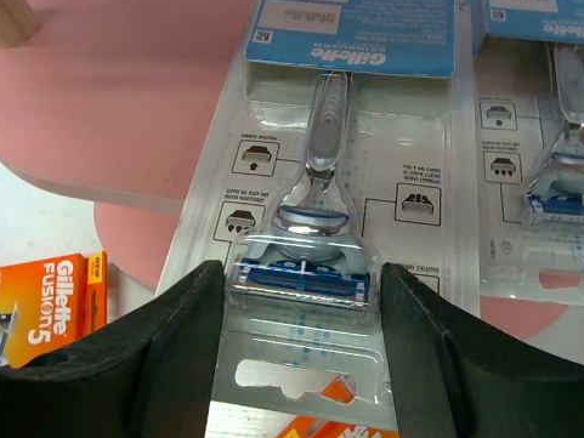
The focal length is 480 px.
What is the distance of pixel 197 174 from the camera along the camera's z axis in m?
0.177

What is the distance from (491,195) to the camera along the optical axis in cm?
20.0

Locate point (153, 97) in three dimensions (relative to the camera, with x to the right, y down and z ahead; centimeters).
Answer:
(-6.9, -6.0, 23.7)

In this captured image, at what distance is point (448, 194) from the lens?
16.8 cm

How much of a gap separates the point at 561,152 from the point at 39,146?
234 mm

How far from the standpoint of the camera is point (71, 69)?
0.815 ft

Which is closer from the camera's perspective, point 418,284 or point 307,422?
point 418,284

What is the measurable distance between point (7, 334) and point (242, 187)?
0.948 ft

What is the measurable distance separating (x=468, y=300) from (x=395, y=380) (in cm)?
4.2

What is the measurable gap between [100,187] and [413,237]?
140 millimetres

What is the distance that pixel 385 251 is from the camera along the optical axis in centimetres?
15.7

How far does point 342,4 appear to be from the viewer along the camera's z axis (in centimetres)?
19.1

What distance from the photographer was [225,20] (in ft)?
0.848

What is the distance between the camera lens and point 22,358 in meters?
0.354

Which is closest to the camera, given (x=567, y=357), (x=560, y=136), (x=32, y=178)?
(x=560, y=136)

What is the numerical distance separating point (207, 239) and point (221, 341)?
0.035 m

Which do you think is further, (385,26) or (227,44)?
(227,44)

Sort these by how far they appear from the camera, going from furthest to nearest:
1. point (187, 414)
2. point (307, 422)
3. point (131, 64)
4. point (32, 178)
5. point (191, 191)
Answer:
point (307, 422)
point (131, 64)
point (32, 178)
point (191, 191)
point (187, 414)

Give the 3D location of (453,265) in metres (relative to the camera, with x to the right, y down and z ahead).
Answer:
(0.053, 0.015, 0.156)

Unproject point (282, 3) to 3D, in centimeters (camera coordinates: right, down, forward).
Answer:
(-0.4, -8.8, 19.2)

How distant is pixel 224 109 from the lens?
0.193 meters

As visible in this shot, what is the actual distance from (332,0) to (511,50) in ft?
0.331

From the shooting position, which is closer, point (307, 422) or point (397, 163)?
point (397, 163)
